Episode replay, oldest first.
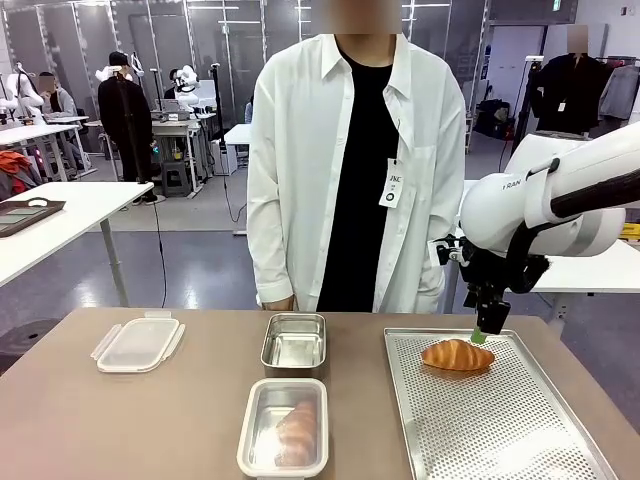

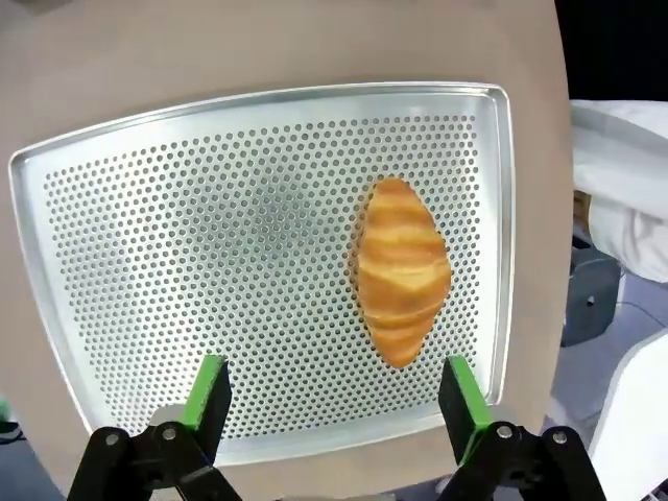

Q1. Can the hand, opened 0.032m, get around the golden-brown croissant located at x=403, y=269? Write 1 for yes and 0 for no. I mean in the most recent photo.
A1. 0

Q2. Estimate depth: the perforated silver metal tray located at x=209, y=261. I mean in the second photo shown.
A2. Roughly 0.270m

